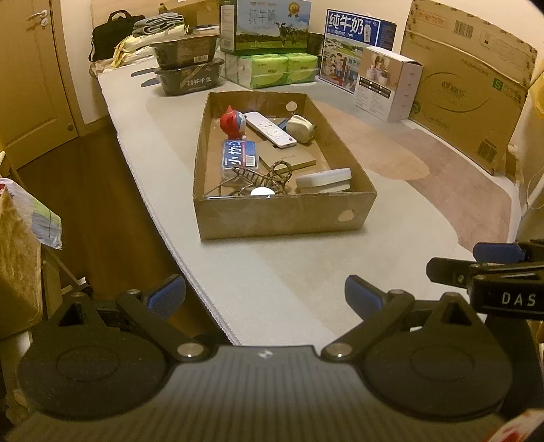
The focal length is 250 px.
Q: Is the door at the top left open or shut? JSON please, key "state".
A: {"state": "shut"}
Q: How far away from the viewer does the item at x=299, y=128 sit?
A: Its depth is about 444 mm.
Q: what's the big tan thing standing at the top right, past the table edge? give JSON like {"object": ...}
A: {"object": "cardboard box"}
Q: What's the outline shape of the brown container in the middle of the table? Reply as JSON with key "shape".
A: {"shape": "rectangular"}
